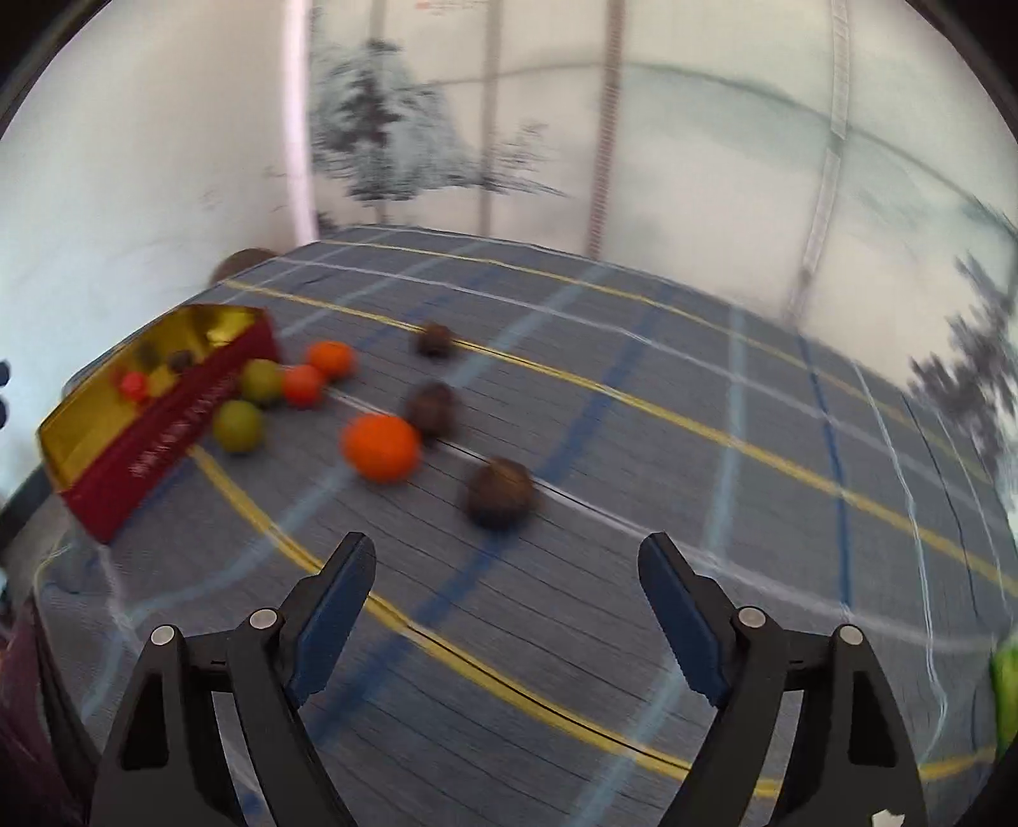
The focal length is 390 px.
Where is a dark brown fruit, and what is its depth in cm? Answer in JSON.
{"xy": [500, 489], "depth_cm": 18.9}
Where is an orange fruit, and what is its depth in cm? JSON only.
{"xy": [380, 443], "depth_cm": 20.1}
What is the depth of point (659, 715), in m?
0.125
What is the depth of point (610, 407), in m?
0.280
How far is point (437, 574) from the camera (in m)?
0.177
